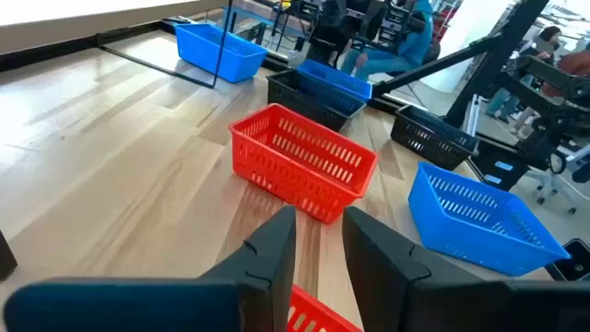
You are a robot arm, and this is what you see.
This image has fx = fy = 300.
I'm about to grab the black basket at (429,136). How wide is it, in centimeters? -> 15 cm
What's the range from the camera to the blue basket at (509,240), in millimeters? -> 319 mm
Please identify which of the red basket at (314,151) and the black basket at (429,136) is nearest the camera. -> The red basket
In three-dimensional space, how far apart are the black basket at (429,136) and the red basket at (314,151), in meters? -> 0.28 m
